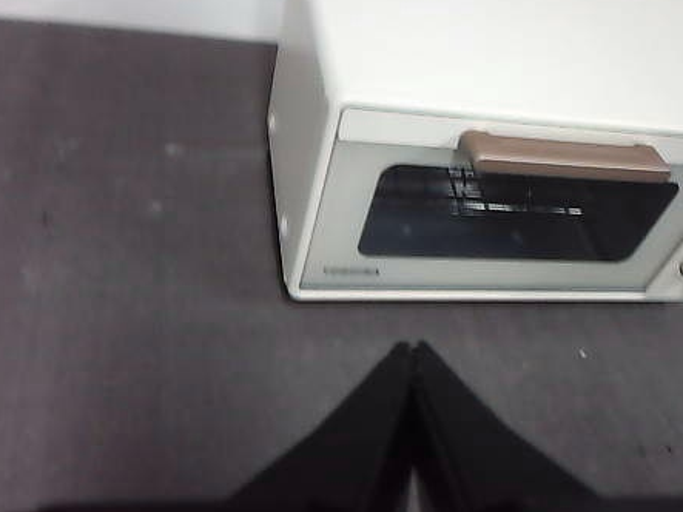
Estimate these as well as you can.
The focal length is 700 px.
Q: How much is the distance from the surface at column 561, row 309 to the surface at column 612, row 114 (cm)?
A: approximately 20.7 cm
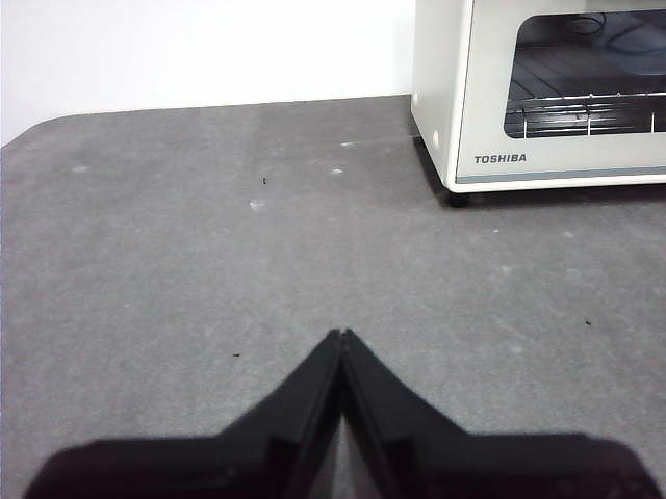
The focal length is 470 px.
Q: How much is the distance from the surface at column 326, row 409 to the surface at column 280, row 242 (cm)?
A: approximately 30.0 cm
